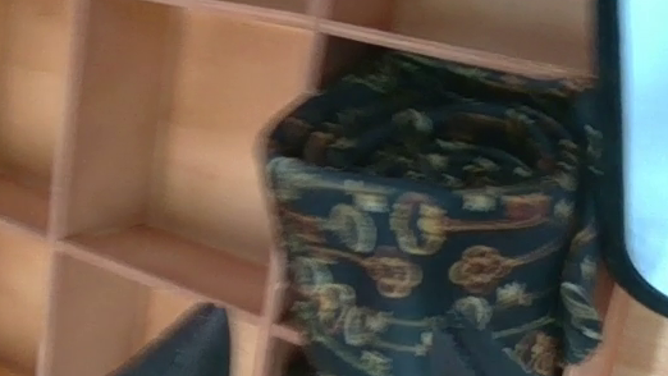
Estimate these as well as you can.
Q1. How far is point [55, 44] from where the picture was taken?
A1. Maybe 12.7 in.

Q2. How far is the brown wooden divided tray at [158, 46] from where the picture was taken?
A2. Maybe 11.3 in.

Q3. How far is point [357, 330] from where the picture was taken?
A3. Maybe 7.1 in.

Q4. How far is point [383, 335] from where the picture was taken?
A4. Maybe 7.0 in.

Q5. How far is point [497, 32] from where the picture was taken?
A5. Maybe 9.4 in.

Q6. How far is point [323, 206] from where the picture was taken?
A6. Maybe 6.6 in.

